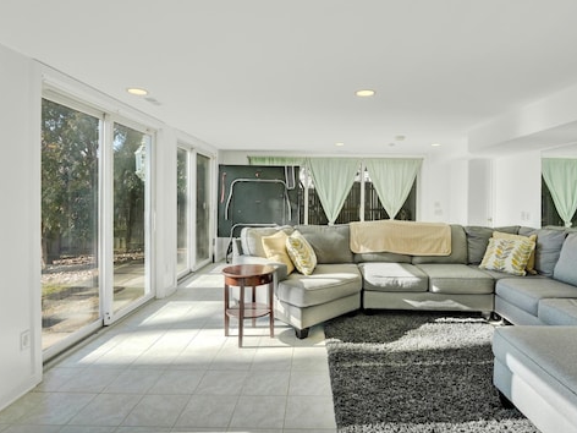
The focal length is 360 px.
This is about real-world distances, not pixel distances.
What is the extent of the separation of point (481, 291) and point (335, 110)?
2.26 meters

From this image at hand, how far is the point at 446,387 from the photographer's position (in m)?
2.20

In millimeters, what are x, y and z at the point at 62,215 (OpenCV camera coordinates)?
(-1703, -10, 2876)

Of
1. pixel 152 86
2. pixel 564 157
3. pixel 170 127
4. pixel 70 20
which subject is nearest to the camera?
pixel 70 20

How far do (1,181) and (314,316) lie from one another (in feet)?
7.62

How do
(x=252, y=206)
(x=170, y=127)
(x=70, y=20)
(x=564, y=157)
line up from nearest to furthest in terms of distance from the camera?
(x=70, y=20) → (x=564, y=157) → (x=170, y=127) → (x=252, y=206)

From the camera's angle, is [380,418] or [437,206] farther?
[437,206]

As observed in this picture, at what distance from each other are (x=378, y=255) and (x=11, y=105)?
347 centimetres

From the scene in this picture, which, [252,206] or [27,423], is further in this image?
[252,206]

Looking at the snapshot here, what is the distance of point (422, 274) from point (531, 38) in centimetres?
228

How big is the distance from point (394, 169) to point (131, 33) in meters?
5.84

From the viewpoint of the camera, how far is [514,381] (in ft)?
6.00

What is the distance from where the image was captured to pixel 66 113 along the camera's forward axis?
289cm

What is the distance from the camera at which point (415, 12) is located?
1597 millimetres

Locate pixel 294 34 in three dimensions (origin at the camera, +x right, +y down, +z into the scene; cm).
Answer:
(3, -96, 188)

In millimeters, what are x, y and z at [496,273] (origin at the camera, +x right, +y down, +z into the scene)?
(2090, 566, 3473)

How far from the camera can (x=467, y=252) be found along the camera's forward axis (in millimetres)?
4020

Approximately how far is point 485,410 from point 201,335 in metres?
2.19

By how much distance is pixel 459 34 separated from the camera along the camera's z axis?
5.88 ft

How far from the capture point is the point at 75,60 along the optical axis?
2.34 metres

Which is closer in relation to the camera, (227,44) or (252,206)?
(227,44)

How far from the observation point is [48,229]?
2.72 m

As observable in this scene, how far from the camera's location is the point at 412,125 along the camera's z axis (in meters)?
4.12
